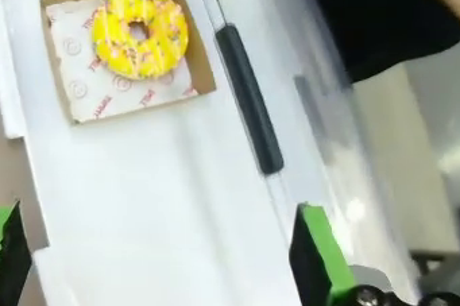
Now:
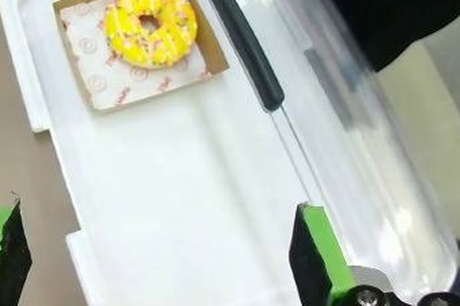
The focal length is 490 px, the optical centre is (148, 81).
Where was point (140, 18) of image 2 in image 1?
[130, 24]
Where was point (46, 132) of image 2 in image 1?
[20, 139]
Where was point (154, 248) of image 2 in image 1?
[122, 268]
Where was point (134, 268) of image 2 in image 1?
[100, 287]
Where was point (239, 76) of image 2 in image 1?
[225, 96]
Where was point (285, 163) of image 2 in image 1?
[260, 192]
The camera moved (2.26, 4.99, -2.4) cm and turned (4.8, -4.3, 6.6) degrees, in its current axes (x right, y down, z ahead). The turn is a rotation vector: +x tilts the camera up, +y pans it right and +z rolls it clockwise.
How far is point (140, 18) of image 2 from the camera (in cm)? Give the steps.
Same point in image 1: (130, 24)
Lens distortion: small
Without the rotation = (130, 24) rotated by (-4.8, 4.3, -6.6) degrees = (163, 66)
Shift in y = 66 - 18 = 48 px
Pixels from centre = 66 - 81 = -15 px
Depth = (focal length · move down - pixels from centre · move ahead) / shift = (490 · 4.99 - (-15) · (-2.4)) / 48 = (2445.1 - 36) / 48 = 2409.1 / 48 = 50.2 cm
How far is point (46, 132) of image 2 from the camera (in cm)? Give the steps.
Same point in image 1: (20, 139)
Lens distortion: small
Without the rotation = (20, 139) rotated by (-4.8, 4.3, -6.6) degrees = (67, 192)
Shift in y = 192 - 132 = 60 px
Pixels from centre = 192 - 81 = 111 px
Depth = (focal length · move down - pixels from centre · move ahead) / shift = (490 · 4.99 - 111 · (-2.4)) / 60 = (2445.1 - (-266.4)) / 60 = 2711.5 / 60 = 45.2 cm
